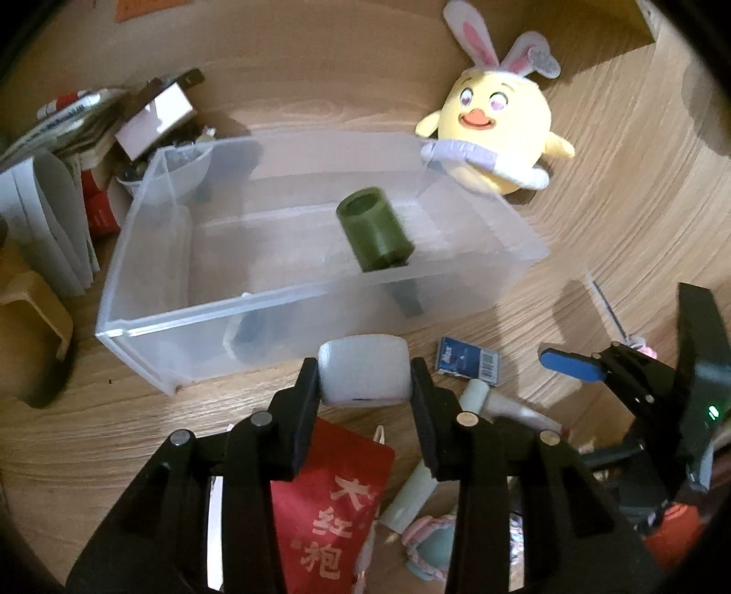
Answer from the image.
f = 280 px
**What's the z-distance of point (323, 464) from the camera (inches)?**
4.2 in

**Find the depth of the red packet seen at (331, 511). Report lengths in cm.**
9.8 cm

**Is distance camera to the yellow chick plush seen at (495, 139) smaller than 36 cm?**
Yes

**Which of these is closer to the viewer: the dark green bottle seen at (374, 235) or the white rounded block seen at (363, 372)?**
The white rounded block

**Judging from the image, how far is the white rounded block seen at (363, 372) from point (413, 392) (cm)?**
2.0 cm

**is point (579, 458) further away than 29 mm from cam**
Yes

